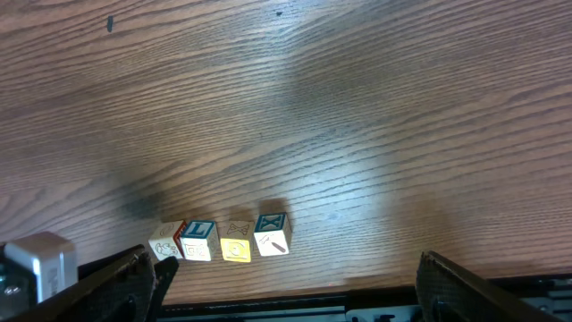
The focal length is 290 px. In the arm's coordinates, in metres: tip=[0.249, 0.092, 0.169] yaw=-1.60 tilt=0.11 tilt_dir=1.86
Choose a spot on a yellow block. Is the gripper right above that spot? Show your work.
Yellow block: pixel (235, 247)
Going straight down, the gripper lands at: (305, 110)
Gap right in the image: about -0.065 m
Gap up in the image: about -0.137 m
Image right, in the arm's axes = (cos(yaw), sin(yaw)) = (cos(-1.60), sin(-1.60)) = (-0.029, -1.000)
Image up, in the arm's axes = (-sin(yaw), cos(yaw)) = (1.000, -0.029)
Move = gap right * image right + gap up * image up = -0.065 * (-0.029, -1.000) + (-0.137) * (1.000, -0.029) = (-0.135, 0.069) m
Target = tip + move = (0.249, 0.092) + (-0.135, 0.069) = (0.114, 0.161) m
Length of the move = sqrt((-0.135)^2 + 0.069^2) = 0.152 m
Lined up (within 0.02 m)? 0.152 >= 0.02, so no
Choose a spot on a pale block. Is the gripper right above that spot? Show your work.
Pale block: pixel (199, 237)
Going straight down, the gripper lands at: (305, 110)
Gap right in the image: about -0.103 m
Gap up in the image: about -0.131 m
Image right, in the arm's axes = (cos(yaw), sin(yaw)) = (cos(-1.60), sin(-1.60)) = (-0.029, -1.000)
Image up, in the arm's axes = (-sin(yaw), cos(yaw)) = (1.000, -0.029)
Move = gap right * image right + gap up * image up = -0.103 * (-0.029, -1.000) + (-0.131) * (1.000, -0.029) = (-0.128, 0.107) m
Target = tip + move = (0.249, 0.092) + (-0.128, 0.107) = (0.121, 0.199) m
Length of the move = sqrt((-0.128)^2 + 0.107^2) = 0.167 m
Lined up (within 0.02 m)? 0.167 >= 0.02, so no
